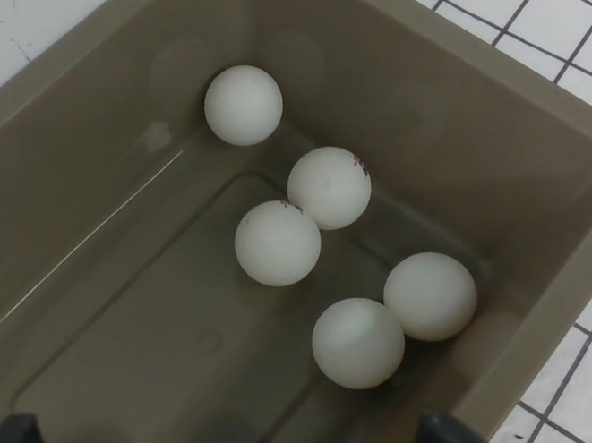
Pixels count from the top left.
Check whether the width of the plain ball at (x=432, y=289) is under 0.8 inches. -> no
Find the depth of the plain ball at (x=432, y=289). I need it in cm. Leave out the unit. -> 36.8
